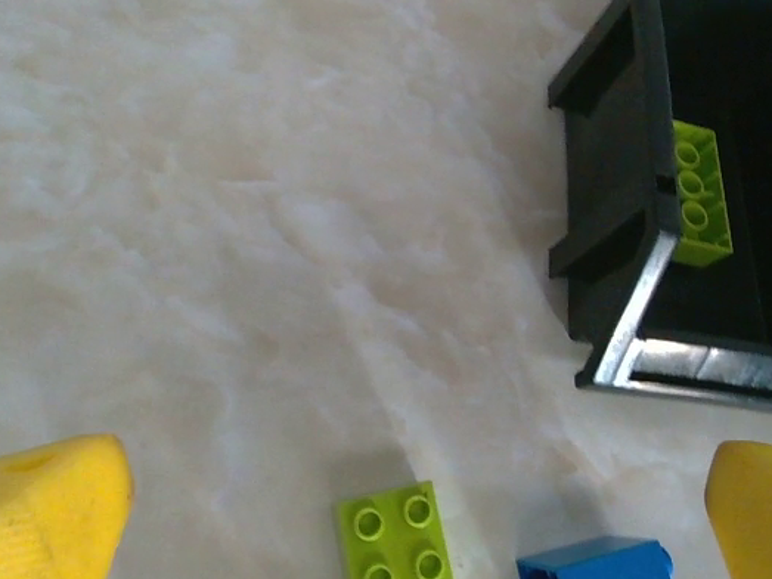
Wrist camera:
To reach the blue lego @ <608, 569>, the green lego @ <388, 530> would have to move horizontally in the image, toward the right.
The vertical direction in the image that takes the gripper away from the green lego @ <388, 530> is up.
